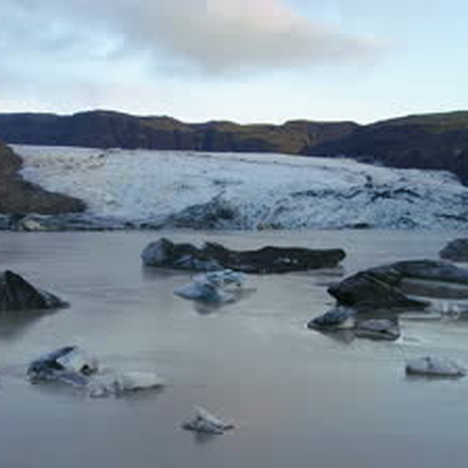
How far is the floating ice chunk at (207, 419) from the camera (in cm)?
676.2
